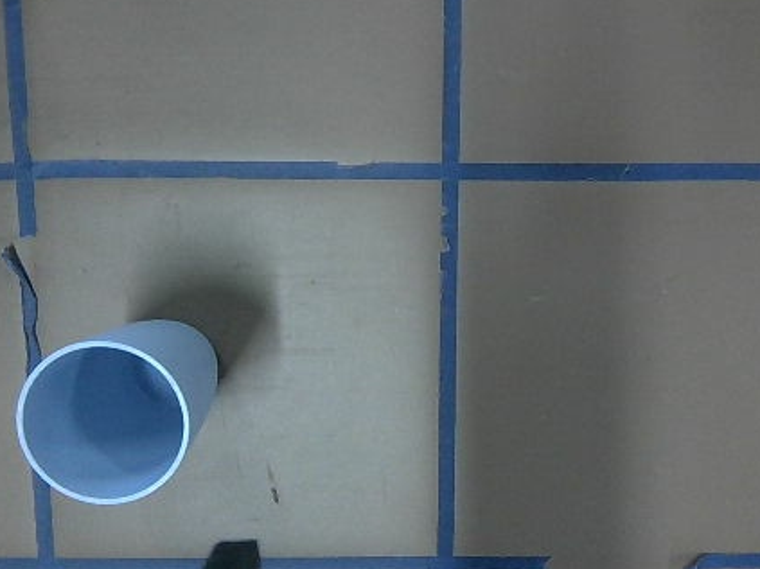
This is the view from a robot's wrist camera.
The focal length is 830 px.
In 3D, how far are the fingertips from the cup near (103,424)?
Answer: about 34.4cm
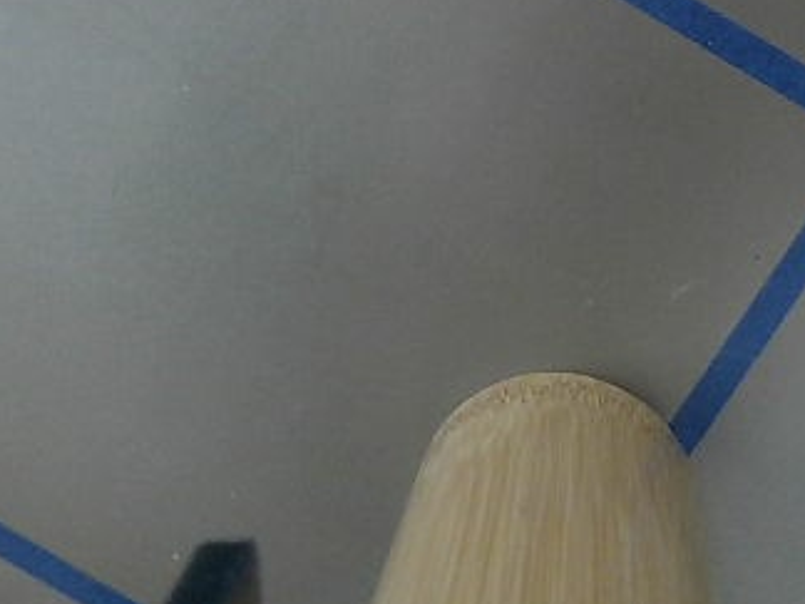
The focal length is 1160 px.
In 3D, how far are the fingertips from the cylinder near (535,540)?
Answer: about 8.1cm
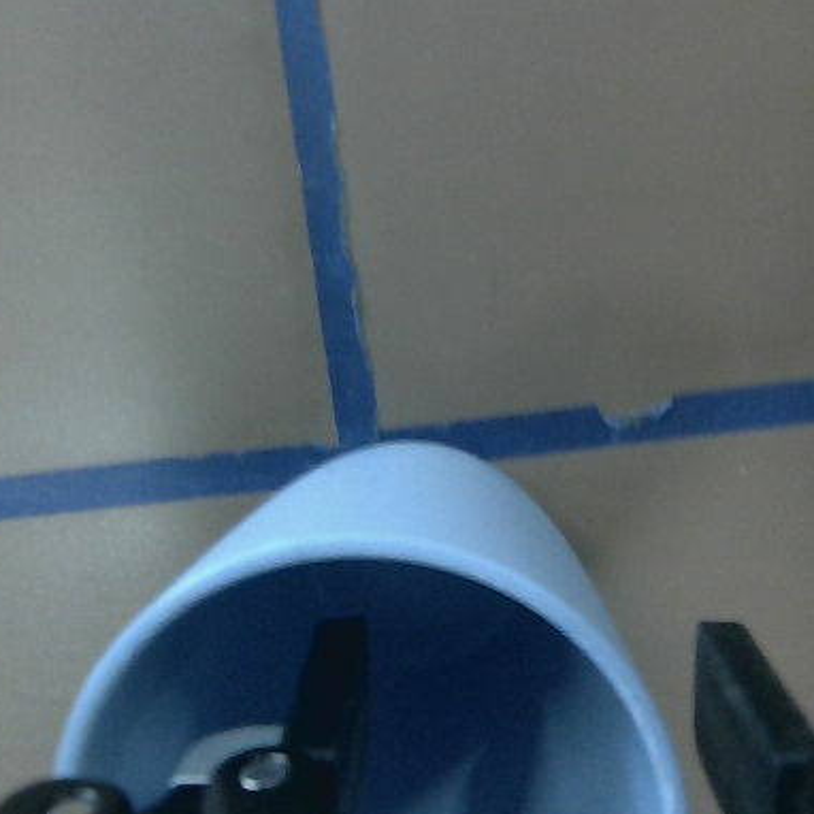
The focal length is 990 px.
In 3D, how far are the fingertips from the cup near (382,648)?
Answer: about 7.3cm
